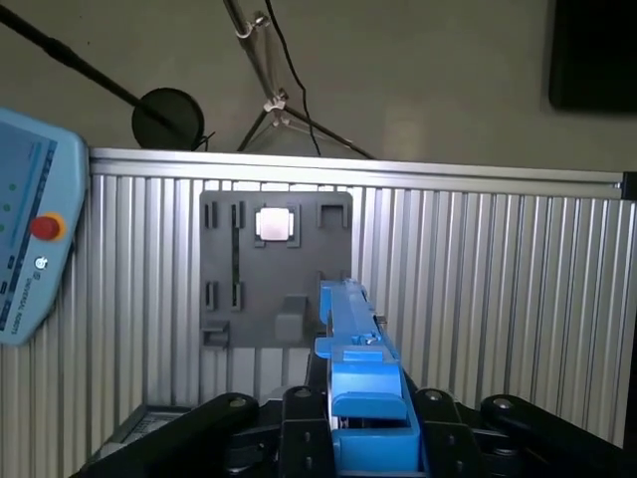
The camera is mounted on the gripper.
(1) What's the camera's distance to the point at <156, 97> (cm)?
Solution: 125
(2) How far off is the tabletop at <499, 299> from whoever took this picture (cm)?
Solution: 55
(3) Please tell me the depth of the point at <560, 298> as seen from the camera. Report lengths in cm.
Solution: 55
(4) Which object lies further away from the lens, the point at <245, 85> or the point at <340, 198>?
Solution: point at <245, 85>
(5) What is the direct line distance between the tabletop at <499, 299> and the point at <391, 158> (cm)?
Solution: 87
